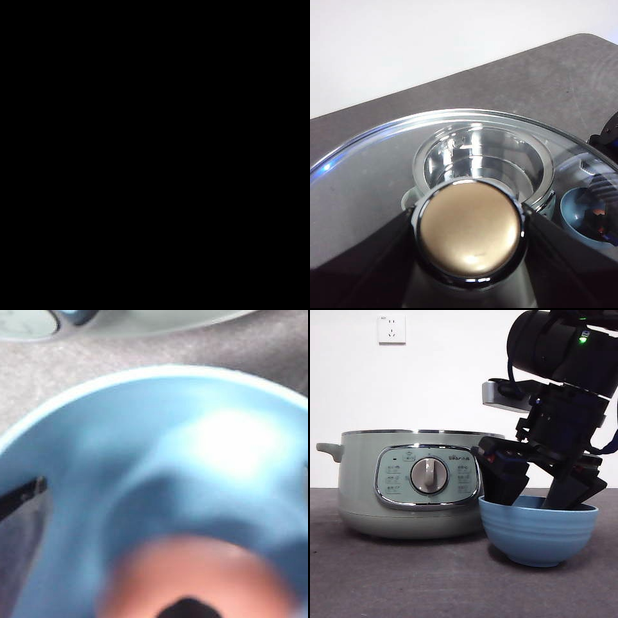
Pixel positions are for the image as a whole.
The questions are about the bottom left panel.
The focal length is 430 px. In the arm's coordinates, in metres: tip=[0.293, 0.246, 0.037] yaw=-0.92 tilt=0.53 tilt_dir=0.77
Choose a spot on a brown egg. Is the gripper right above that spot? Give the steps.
Brown egg: at (193, 589)
Going straight down, the gripper lands at: (183, 487)
Gap right in the image ≈ 0.004 m
Gap up in the image ≈ -0.027 m
Image right, in the arm's axes = (cos(yaw), sin(yaw)) = (cos(-0.92), sin(-0.92)) = (0.606, -0.796)
Image up, in the arm's axes = (-sin(yaw), cos(yaw)) = (0.796, 0.606)
Move = gap right · image right + gap up · image up = 0.004 · (0.606, -0.796) + (-0.027) · (0.796, 0.606) = (-0.019, -0.020) m
Target = tip + move = (0.293, 0.246) + (-0.019, -0.020) = (0.274, 0.226) m
Distance to move = √((-0.019)² + (-0.020)²) = 0.028 m
Lined up (within 0.02 m)? 0.028 ≥ 0.02, so no
